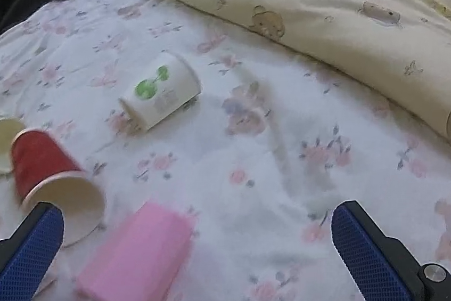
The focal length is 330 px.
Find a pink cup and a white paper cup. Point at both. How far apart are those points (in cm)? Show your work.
Pink cup: at (131, 273), depth ≈ 22.0 cm
White paper cup: at (170, 82), depth ≈ 37.0 cm
Offset across the image ≈ 15.4 cm
Depth offset = 37.0 - 22.0 = 15.0 cm
Total distance = √(offset across the image² + depth offset²) = √(15.4² + 15.0²) = 21.5 cm
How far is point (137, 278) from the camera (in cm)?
21.9
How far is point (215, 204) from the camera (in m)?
0.309
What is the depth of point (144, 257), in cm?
23.0
